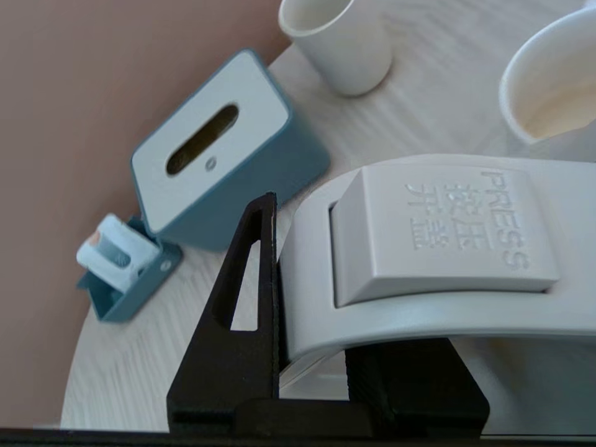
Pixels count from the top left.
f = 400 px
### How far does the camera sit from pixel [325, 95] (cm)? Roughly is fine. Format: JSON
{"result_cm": 44}

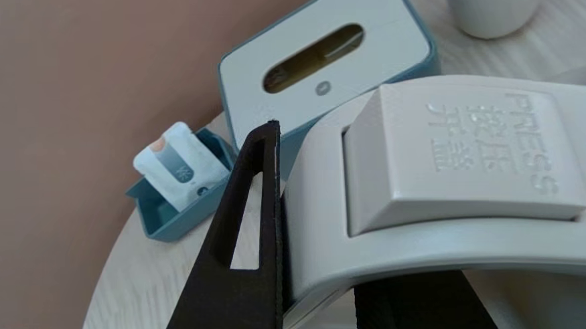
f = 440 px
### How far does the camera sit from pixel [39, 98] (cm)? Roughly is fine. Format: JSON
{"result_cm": 39}

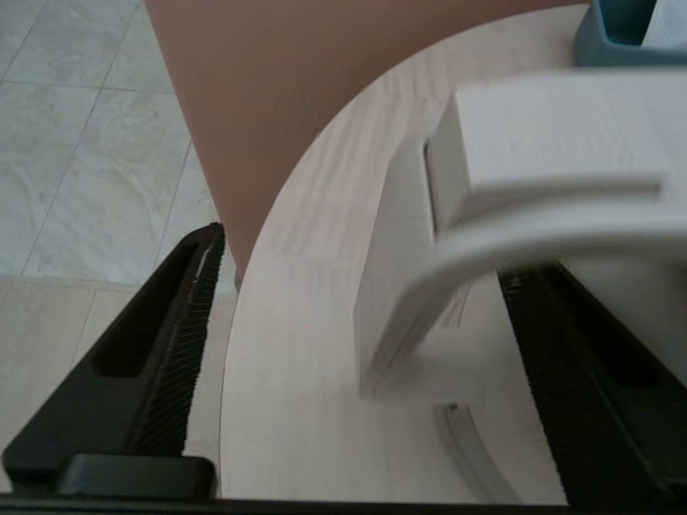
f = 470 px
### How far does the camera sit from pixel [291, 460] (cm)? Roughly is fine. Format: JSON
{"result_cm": 21}

